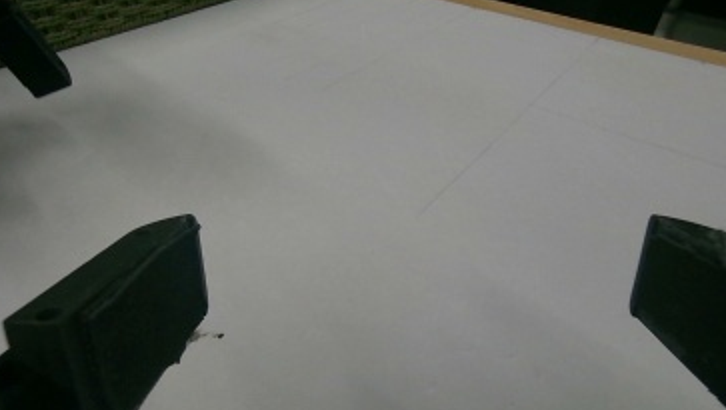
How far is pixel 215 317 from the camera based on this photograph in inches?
6.46

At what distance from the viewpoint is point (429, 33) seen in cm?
37.4

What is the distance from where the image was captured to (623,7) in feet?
4.444

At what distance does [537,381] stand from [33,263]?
205mm

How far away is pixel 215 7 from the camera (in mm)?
423

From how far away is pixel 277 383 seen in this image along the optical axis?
5.67 inches

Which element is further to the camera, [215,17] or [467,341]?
[215,17]

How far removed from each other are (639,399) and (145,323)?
0.149 meters

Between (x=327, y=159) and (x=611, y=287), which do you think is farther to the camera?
(x=327, y=159)

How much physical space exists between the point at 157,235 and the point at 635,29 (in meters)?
1.678

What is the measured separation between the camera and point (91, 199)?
0.217m

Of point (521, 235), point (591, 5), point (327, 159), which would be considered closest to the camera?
point (521, 235)

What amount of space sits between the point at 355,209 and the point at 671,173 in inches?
6.73

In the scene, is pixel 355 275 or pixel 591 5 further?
pixel 591 5

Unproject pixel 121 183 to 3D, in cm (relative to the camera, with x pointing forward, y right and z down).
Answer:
(22.6, -12.3, -1.1)

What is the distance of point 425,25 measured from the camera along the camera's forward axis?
38.7cm

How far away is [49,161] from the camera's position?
242 millimetres

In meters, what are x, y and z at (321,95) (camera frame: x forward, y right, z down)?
(0.292, -0.028, -0.073)

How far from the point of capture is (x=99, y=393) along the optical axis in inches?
2.39

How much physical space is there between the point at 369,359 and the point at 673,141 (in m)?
0.225

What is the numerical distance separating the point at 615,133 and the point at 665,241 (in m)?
0.207

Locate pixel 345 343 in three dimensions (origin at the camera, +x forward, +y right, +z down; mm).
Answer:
(155, -6, 49)

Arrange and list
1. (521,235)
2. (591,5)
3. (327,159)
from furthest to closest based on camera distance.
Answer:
(591,5), (327,159), (521,235)
